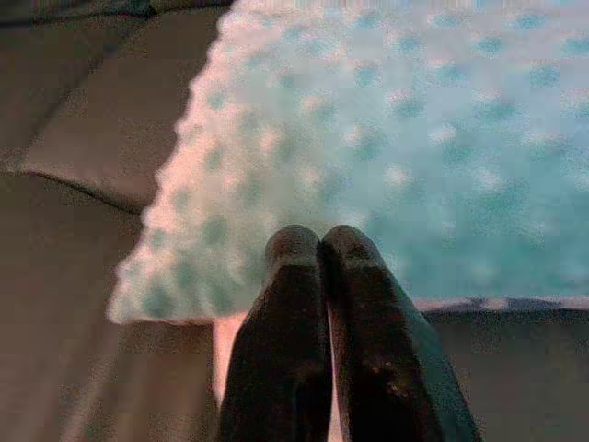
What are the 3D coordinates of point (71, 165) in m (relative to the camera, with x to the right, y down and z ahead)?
(-0.188, -0.047, 0.307)

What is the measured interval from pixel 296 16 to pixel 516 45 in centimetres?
9.0

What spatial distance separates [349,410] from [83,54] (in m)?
0.516

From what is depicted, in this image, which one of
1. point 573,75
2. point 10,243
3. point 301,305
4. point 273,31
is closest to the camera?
point 301,305

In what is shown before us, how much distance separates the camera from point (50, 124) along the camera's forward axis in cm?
35.1

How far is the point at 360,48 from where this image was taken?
14.0cm

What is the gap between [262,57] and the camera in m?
0.150

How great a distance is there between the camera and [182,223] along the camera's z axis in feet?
0.451

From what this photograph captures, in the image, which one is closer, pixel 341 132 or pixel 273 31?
pixel 341 132

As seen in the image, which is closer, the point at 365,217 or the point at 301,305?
the point at 301,305

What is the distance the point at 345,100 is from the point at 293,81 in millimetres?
22

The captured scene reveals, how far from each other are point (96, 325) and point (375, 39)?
0.611 ft

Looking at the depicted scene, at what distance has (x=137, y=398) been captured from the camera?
0.158m

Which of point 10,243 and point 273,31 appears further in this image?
point 10,243

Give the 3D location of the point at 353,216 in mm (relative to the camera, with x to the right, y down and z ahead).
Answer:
(18, -1, 118)

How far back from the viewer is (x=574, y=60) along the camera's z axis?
11.9cm

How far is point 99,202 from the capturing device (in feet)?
0.922

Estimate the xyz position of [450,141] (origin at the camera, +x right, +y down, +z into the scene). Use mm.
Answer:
(48, -25, 117)

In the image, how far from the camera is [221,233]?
0.129m

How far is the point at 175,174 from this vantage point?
0.151 metres

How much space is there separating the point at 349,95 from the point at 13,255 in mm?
240

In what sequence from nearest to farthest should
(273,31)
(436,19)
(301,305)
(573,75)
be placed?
(301,305)
(573,75)
(436,19)
(273,31)

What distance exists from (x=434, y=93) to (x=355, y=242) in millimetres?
64
